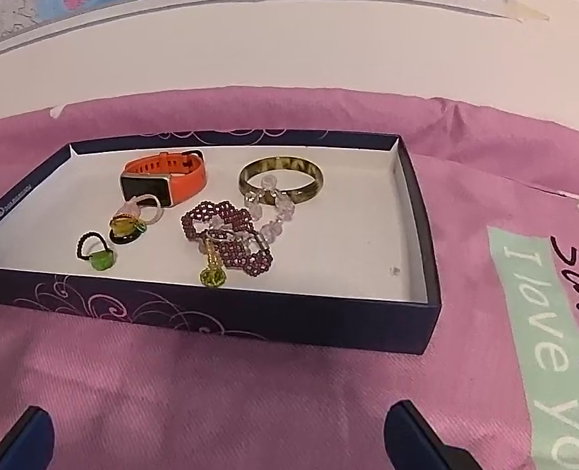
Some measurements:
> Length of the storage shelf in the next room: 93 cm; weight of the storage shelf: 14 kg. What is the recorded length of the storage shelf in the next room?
93 cm
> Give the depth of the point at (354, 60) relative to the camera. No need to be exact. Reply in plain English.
It's about 366 millimeters away.
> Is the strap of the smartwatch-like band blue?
No, it is orange.
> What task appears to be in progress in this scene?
A gripper appears to be positioned to pick up or sort small accessories in a shallow box.
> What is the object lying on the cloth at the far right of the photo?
It is a pale green strip bearing white lettering.
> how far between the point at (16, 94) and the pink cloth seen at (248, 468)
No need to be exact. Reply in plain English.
That's roughly 539 millimeters.
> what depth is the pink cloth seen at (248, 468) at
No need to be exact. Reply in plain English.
132 millimeters.
